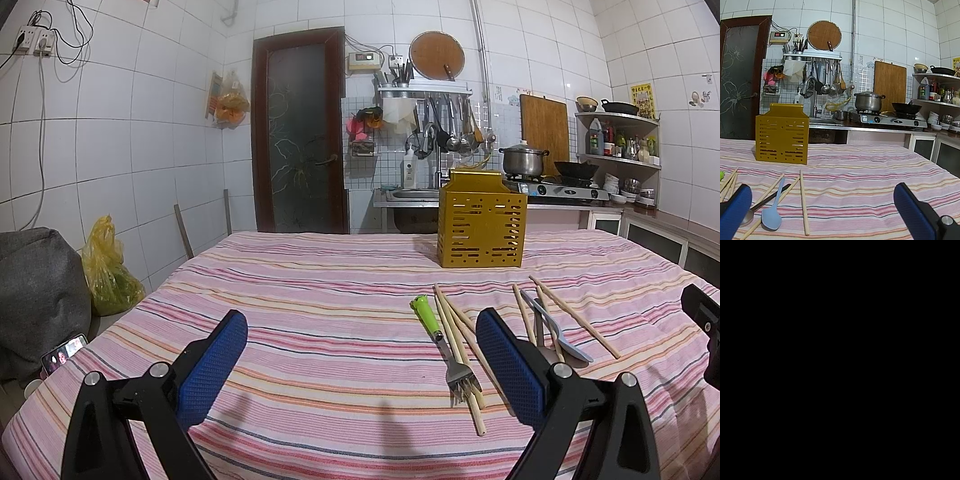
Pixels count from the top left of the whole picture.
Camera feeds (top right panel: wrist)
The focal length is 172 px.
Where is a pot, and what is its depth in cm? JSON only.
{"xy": [868, 101], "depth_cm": 142.0}
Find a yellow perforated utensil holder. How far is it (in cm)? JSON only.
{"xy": [781, 139], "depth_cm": 46.4}
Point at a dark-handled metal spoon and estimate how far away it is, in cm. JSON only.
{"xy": [765, 202], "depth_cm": 27.1}
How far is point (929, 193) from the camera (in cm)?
30.4
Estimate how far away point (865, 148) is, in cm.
64.4
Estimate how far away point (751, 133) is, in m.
1.769
